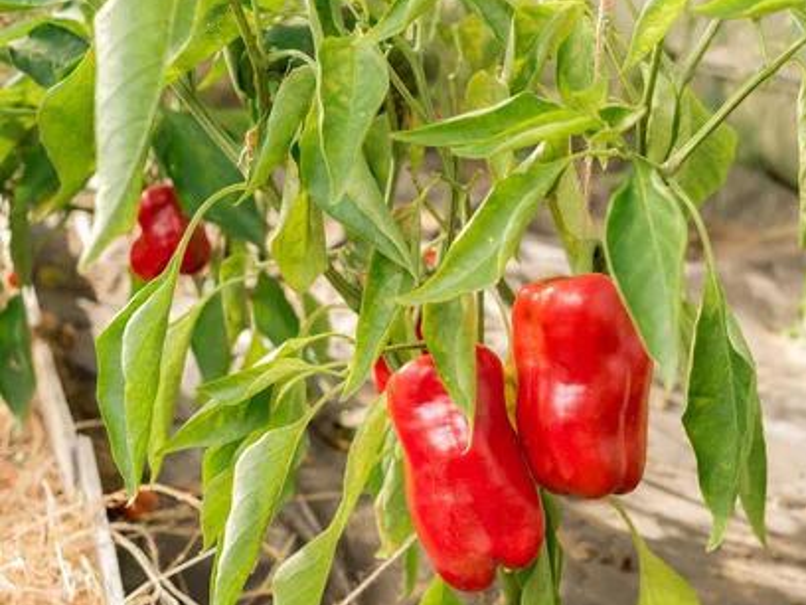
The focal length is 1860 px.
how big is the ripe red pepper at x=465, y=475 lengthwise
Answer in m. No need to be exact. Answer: It's about 0.12 m long.
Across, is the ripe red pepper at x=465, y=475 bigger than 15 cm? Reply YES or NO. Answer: NO
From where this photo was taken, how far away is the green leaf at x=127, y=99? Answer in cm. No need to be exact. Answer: Roughly 74 cm from the viewpoint.
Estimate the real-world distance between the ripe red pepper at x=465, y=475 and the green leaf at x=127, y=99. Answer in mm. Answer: I'd say 284 mm.
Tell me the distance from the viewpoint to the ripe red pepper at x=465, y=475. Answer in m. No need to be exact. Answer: About 0.94 m from the camera.
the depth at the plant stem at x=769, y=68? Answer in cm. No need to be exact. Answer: It's about 83 cm away.
